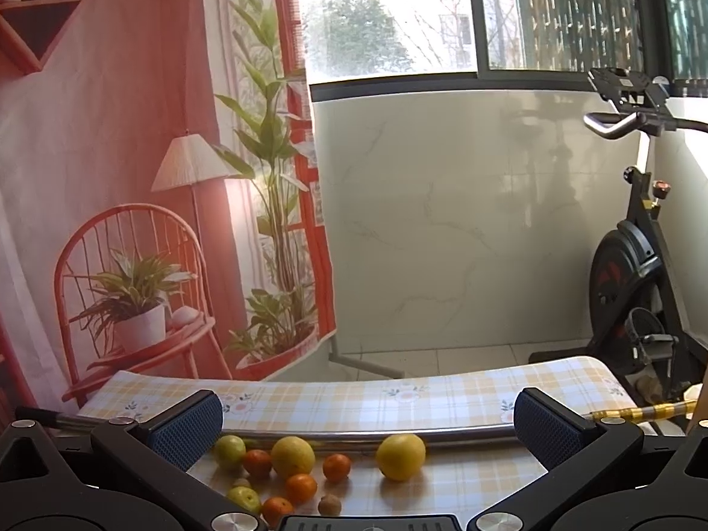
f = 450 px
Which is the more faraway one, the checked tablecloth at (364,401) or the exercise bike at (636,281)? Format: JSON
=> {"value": "exercise bike"}
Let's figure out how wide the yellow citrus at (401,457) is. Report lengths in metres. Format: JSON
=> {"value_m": 0.062}
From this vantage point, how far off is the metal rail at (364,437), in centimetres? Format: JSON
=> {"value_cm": 56.7}
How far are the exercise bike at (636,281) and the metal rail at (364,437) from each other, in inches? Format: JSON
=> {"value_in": 37.5}
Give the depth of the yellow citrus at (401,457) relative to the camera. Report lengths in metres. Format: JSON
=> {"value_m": 0.505}
